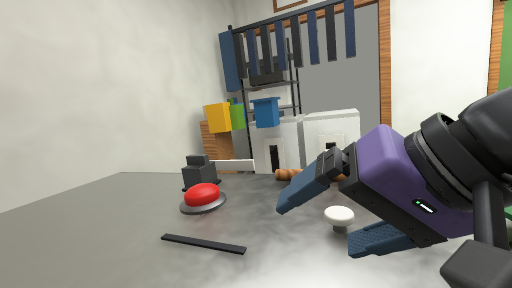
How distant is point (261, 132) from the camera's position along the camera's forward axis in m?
2.742

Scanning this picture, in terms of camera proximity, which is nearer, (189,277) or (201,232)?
(189,277)

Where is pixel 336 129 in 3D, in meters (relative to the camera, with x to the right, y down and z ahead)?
(0.931, -0.168, 2.374)

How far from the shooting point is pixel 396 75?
2895 mm

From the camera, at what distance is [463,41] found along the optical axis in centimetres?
256.2

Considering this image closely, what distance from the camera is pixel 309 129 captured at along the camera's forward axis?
2492 millimetres

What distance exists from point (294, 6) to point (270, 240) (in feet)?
12.177

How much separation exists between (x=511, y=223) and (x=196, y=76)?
2747mm

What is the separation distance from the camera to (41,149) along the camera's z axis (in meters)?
1.249

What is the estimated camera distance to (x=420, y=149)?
14.1 centimetres

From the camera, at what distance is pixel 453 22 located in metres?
2.560

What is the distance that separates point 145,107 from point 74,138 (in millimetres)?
632

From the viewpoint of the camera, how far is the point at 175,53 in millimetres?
2298

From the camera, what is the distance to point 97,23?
61.89 inches

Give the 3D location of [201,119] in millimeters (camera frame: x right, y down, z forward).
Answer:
(-707, -318, 2661)

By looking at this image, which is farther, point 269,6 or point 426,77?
point 269,6

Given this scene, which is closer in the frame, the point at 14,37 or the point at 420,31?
the point at 14,37

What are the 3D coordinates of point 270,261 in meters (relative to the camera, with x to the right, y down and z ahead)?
(0.022, 0.175, 0.306)

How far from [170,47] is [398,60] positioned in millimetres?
2977

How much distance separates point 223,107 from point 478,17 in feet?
10.633

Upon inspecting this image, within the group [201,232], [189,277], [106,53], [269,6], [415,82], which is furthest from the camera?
[269,6]

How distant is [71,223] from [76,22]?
1619 millimetres

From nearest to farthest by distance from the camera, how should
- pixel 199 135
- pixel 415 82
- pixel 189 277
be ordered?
pixel 189 277 < pixel 199 135 < pixel 415 82
